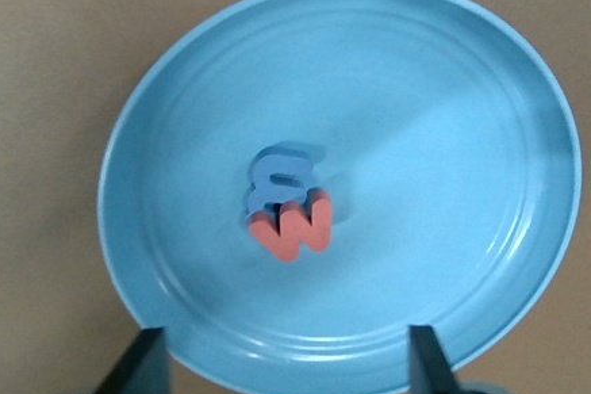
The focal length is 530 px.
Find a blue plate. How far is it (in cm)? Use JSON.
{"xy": [433, 123], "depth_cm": 22.3}
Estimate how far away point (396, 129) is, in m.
0.223
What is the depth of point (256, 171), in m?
0.216
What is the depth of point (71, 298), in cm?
24.5
